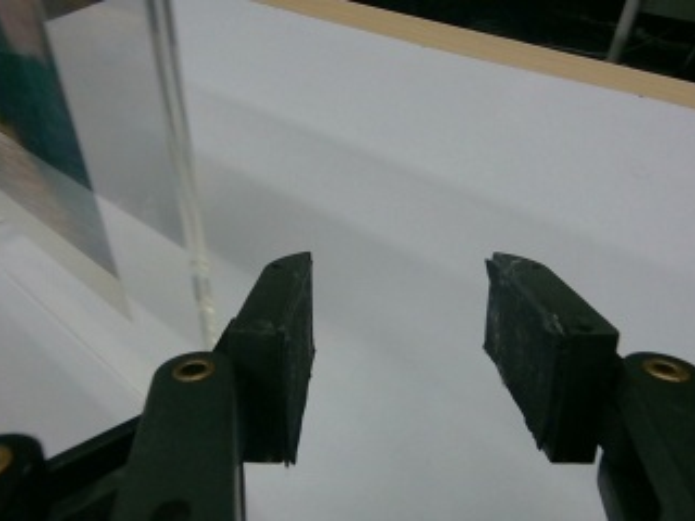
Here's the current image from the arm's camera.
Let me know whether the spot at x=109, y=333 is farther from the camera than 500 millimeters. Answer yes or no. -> no
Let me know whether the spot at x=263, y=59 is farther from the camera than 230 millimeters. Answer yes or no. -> yes
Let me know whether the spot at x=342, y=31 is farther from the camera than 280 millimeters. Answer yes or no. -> yes
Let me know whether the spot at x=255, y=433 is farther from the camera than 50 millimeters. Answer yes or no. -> yes
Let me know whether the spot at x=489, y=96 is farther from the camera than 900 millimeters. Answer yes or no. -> no
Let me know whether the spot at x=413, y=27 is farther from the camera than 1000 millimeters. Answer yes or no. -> no
